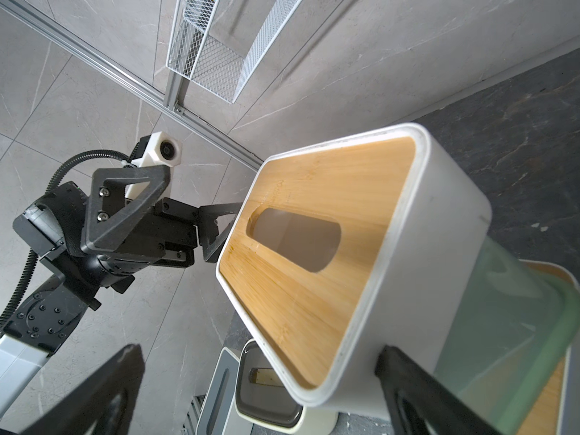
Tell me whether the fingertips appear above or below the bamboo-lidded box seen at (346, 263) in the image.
Below
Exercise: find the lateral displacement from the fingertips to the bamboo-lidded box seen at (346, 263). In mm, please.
Right 35 mm
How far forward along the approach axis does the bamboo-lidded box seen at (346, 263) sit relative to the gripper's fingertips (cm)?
2.6 cm
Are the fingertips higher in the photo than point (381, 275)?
No
